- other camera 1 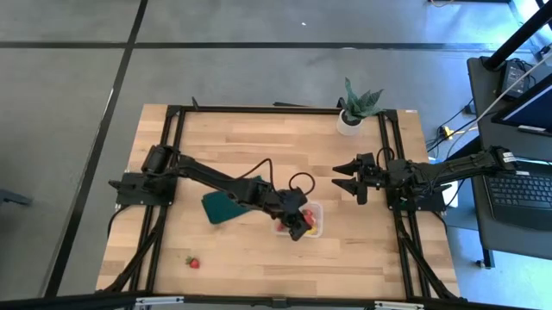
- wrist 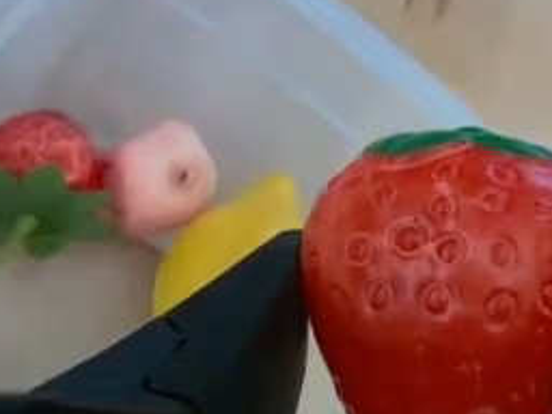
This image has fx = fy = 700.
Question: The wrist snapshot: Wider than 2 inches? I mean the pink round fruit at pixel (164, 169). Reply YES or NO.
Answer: NO

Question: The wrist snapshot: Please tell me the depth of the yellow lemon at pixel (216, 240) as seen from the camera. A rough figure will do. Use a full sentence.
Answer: Looking through the camera, the yellow lemon at pixel (216, 240) is about 7 inches away.

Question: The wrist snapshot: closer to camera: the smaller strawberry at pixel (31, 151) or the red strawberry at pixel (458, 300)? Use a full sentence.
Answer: In the comparison between the smaller strawberry at pixel (31, 151) and the red strawberry at pixel (458, 300), the closer to the camera is the red strawberry.

